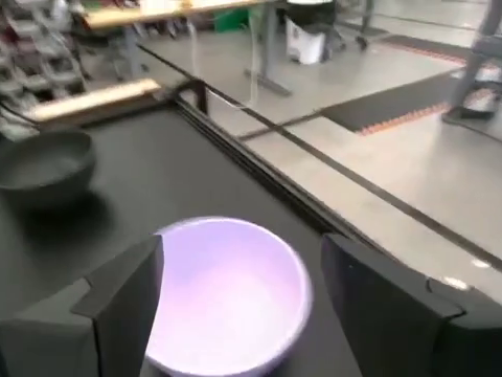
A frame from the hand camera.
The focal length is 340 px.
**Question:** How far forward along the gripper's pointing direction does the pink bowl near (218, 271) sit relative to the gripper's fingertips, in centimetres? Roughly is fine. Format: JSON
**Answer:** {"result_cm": 19}

